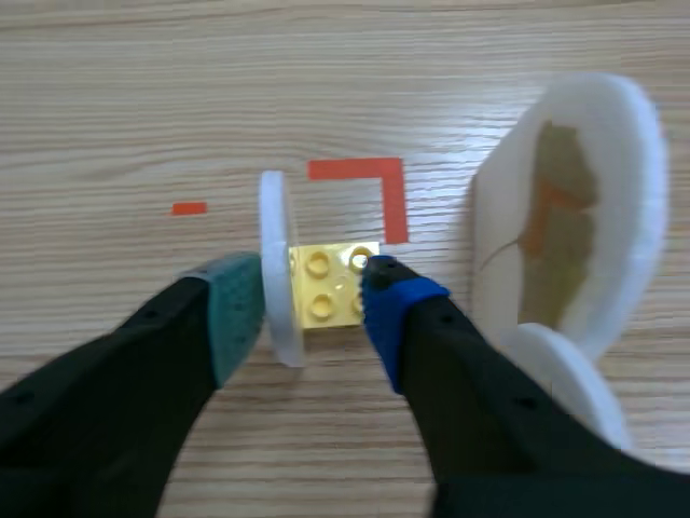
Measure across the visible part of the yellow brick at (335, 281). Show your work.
Actual size ≈ 3.1 cm
Opposite edges: (333, 244), (339, 325)
Size in pixels = sqrt((339 - 333)^2 + (325 - 244)^2) = 81 px
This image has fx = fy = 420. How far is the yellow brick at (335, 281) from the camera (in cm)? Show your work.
Depth = focal length * actual size / size in pixels = 420 * 3.1 / 81 = 16.1 cm
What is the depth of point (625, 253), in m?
0.094
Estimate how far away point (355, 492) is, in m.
0.170
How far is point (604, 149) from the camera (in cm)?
10.6
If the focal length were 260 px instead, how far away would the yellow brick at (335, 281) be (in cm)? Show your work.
Depth = focal length * actual size / size in pixels = 260 * 3.1 / 81 = 10.0 cm
